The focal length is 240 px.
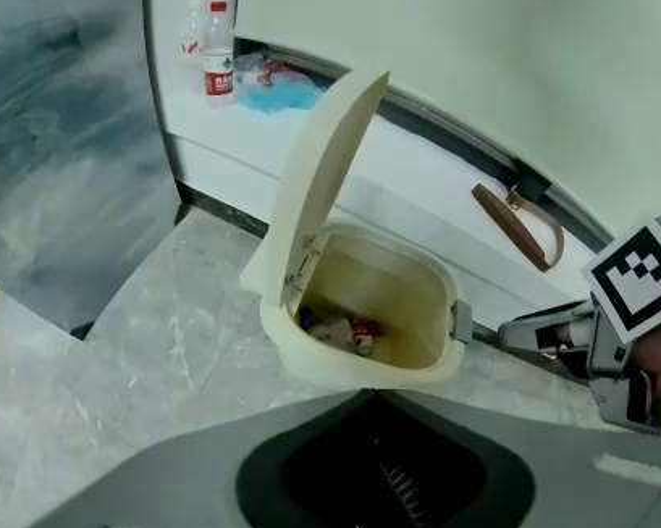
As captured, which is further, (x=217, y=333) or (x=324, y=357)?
(x=217, y=333)

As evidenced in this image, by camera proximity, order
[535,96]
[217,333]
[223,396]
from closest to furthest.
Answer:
[535,96] < [223,396] < [217,333]

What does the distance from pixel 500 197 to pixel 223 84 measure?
715 mm

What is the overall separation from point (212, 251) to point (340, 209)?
1.453ft

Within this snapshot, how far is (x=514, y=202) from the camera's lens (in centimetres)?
51.5

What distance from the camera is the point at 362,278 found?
483 mm

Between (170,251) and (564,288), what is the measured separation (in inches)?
43.19

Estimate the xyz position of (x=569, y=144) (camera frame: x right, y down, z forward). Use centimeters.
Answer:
(51.2, -27.7, 35.4)

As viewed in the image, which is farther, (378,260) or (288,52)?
(288,52)

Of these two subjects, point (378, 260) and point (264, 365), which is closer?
point (378, 260)

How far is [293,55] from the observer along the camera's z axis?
0.600 m

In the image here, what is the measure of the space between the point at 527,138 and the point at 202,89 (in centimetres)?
76.0

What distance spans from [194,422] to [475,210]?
0.817 meters

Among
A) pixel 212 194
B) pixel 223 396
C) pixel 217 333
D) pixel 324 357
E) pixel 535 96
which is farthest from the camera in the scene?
pixel 212 194

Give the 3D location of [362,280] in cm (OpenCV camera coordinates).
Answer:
(6.5, 3.3, 48.9)

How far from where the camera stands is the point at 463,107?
0.433 metres

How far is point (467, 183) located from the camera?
53.3 cm

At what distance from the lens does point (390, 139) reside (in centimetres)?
55.8

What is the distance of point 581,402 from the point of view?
61.4 cm

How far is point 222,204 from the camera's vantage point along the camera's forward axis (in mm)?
727

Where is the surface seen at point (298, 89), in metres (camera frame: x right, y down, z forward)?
(-0.092, -0.437, 0.548)

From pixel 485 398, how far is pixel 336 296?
59.0 centimetres

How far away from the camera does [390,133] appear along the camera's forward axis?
0.577 metres
